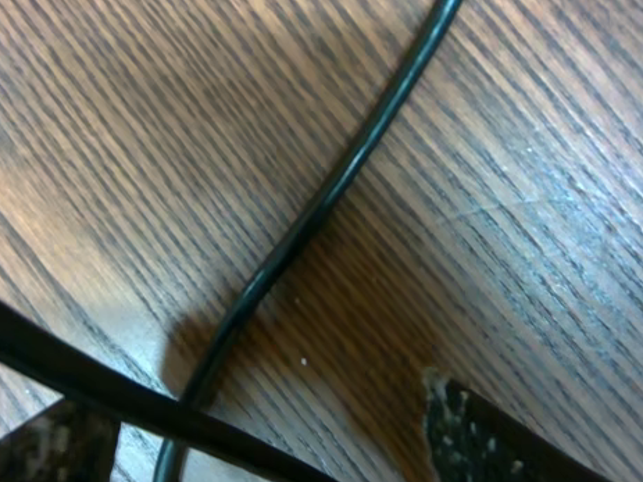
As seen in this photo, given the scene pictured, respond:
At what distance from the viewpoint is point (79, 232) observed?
0.103m

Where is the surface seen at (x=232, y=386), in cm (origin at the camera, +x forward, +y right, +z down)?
(10.3, -2.1, 3.4)

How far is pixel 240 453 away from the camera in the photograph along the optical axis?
0.099 metres

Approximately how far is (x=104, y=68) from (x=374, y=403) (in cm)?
9.7

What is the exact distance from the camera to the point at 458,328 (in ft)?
0.319

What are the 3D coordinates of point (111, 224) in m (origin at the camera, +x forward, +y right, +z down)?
(0.102, -0.050, -0.004)

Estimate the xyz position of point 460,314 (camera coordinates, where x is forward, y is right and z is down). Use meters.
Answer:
(0.097, 0.029, 0.015)

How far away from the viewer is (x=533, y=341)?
9.6cm

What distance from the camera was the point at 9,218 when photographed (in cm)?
10.5

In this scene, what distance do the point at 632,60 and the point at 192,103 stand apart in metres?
0.088

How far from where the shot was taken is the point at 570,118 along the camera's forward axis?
0.093m

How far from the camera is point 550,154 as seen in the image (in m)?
0.094

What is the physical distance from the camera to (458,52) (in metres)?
0.093

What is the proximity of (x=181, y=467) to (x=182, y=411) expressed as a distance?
0.072 feet

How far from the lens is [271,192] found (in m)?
0.099

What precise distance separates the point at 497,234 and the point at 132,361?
8.7cm

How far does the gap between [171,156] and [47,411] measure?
5.7 centimetres

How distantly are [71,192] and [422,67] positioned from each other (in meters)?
0.084
